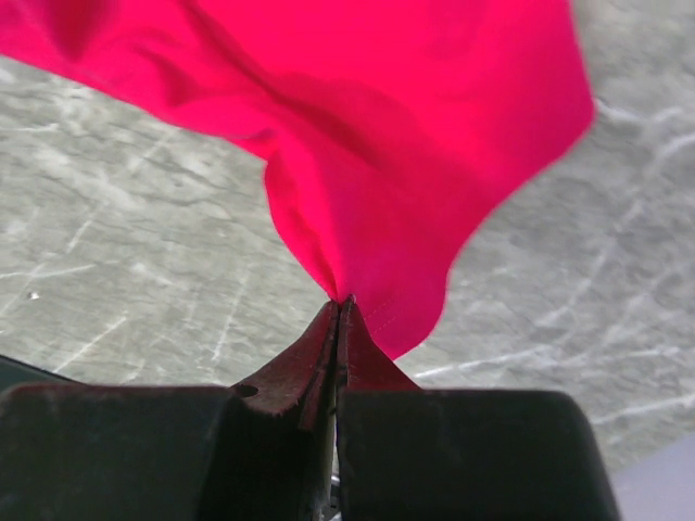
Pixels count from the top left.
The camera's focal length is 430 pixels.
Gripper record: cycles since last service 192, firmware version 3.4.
### Depth to pixel x=254, y=167, please.
Around 19.9 centimeters.

### What's the 3D distance the red cloth seen at x=391, y=163 to pixel x=388, y=36?
Around 5.0 centimeters.

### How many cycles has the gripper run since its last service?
192 cycles

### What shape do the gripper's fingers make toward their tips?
They taper to a narrow point.

### pixel x=388, y=36 or the red cloth seen at x=391, y=163 nearer to camera
Pixel x=388, y=36.

### Determine the additional camera distance of pixel x=674, y=216 over pixel x=236, y=70.
Around 3.0 centimeters.

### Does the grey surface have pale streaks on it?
Yes, pale streaks run across the grey surface.

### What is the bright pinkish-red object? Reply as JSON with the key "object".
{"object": "cloth"}

